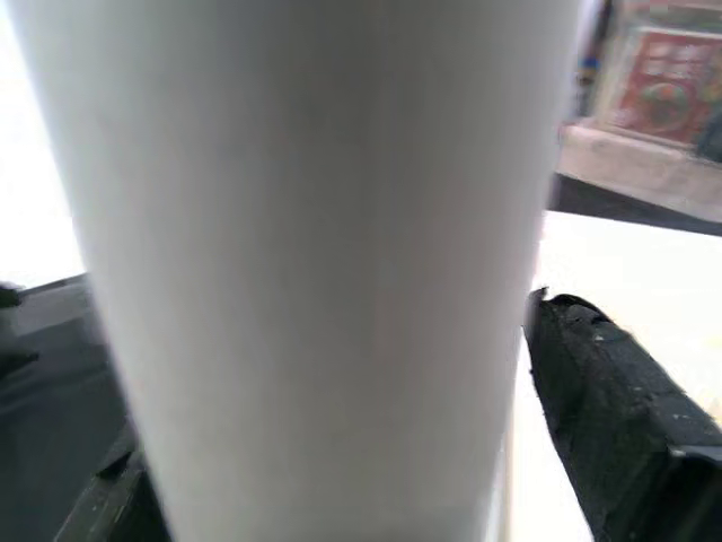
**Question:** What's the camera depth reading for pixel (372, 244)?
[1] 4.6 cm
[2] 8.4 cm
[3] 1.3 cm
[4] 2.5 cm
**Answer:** [1]

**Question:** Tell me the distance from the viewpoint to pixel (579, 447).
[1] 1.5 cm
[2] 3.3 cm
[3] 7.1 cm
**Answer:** [3]

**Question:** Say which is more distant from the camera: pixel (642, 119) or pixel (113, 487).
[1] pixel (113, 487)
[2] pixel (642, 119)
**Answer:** [2]

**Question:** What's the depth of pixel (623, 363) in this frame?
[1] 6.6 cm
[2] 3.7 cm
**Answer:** [1]

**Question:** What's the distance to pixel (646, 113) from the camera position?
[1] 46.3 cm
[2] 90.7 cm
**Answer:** [2]

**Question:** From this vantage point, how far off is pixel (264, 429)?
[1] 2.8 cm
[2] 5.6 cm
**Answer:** [2]

